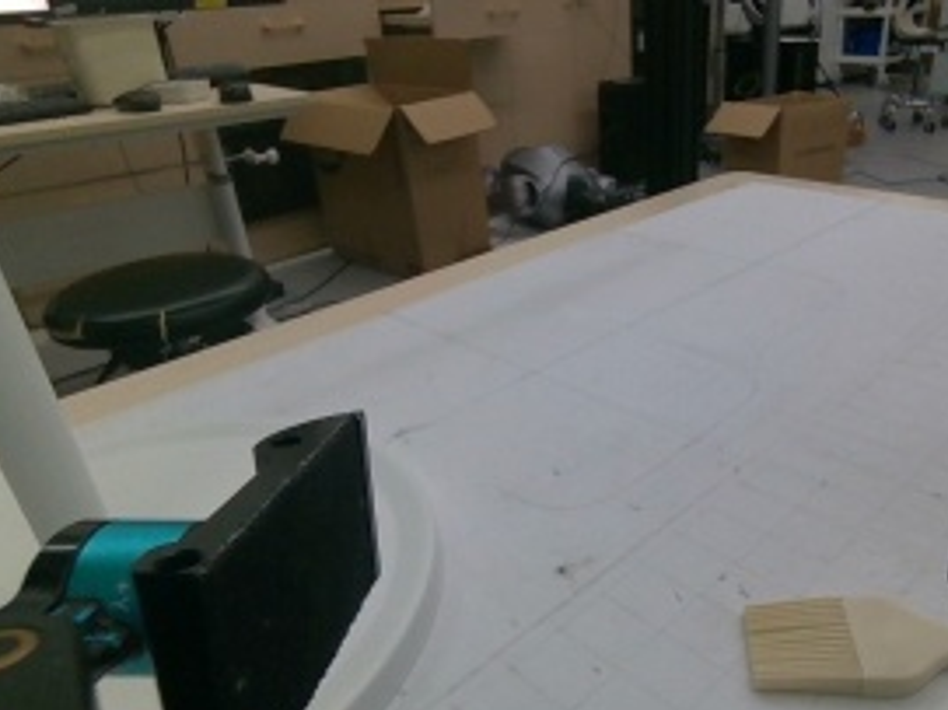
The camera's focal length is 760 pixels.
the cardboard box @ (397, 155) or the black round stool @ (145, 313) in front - The black round stool
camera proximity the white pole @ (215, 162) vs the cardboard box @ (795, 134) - The white pole
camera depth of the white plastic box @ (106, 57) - 143.6 cm
